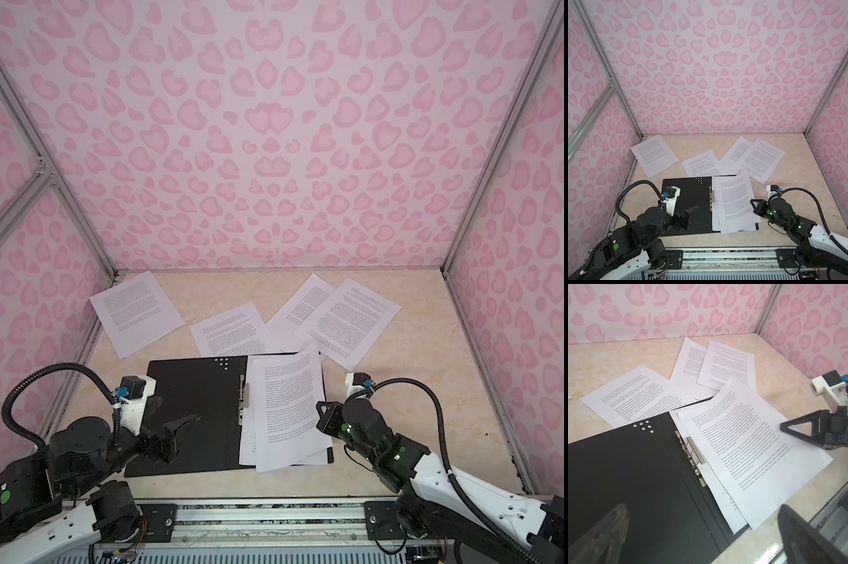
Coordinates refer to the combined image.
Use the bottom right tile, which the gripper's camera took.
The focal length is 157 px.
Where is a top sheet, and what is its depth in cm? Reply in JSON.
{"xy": [737, 448], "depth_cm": 39.4}
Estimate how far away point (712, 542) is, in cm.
27.6
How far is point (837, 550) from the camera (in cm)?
6.1
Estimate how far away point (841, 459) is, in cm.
45.8
